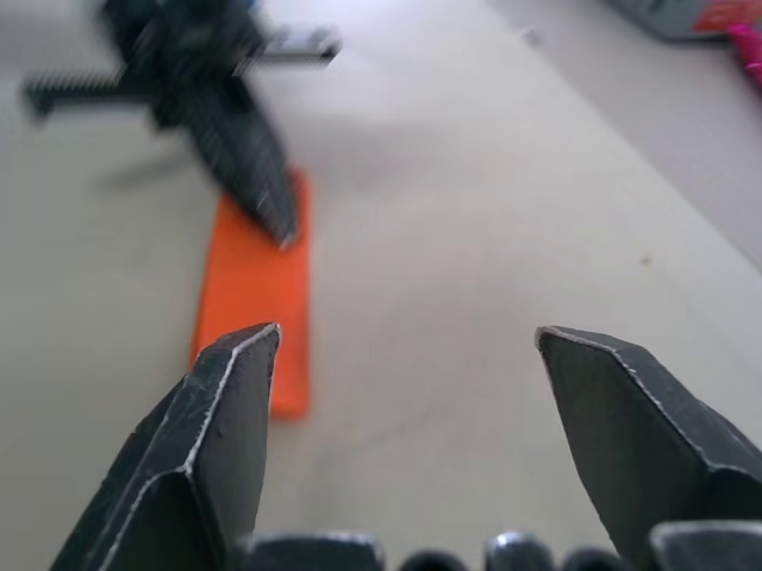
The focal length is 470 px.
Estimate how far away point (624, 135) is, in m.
0.293
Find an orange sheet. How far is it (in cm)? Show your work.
Position in the image: (260, 282)
Opposite edges: (201, 293), (308, 295)
Apparent span = sqrt((308 - 201)^2 + (295 - 293)^2) = 107 px
Real span ≈ 3.7 cm
Distance from the camera = focal length * real span / apparent span = 470 * 3.7 / 107 = 16.3 cm
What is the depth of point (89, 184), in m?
0.190
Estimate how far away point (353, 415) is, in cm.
14.7
